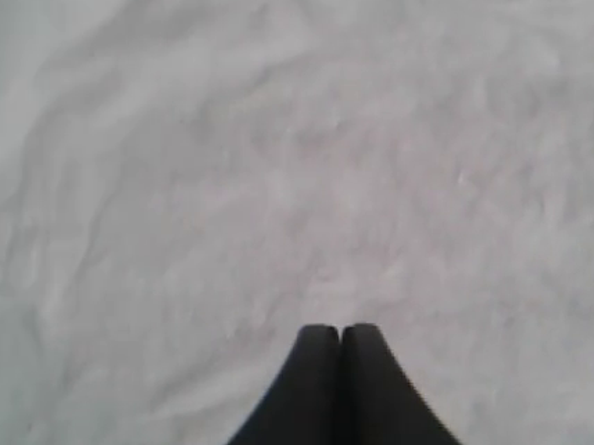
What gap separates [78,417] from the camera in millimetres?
290

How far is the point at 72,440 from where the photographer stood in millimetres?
292

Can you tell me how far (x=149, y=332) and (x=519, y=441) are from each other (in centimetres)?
14.4

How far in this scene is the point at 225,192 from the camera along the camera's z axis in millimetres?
260

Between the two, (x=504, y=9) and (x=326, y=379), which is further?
(x=504, y=9)

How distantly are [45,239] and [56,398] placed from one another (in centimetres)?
6.5

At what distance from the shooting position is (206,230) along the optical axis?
10.41 inches

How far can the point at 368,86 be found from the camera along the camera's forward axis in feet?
0.783

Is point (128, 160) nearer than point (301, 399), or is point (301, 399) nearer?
point (301, 399)

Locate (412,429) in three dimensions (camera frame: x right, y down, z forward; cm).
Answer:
(1.4, 2.5, 8.4)

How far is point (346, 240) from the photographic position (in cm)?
25.0

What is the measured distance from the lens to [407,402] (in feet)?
0.295

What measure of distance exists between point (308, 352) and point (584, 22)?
0.166 m

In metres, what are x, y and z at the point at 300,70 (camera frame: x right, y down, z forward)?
(0.001, -0.055, 0.245)

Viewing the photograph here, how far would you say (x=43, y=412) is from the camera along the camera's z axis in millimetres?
294

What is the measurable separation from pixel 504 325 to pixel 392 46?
0.342 feet

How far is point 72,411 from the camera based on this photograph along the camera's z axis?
0.290 meters

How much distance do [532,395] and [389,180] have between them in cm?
8.9

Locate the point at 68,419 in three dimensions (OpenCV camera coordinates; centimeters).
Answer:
(-9.2, 8.0, 29.1)

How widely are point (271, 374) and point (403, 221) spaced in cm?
7.8

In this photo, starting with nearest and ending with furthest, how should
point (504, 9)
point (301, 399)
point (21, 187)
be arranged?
point (301, 399) < point (504, 9) < point (21, 187)

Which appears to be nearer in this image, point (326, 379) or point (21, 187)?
point (326, 379)

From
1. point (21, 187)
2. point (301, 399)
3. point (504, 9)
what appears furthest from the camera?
point (21, 187)
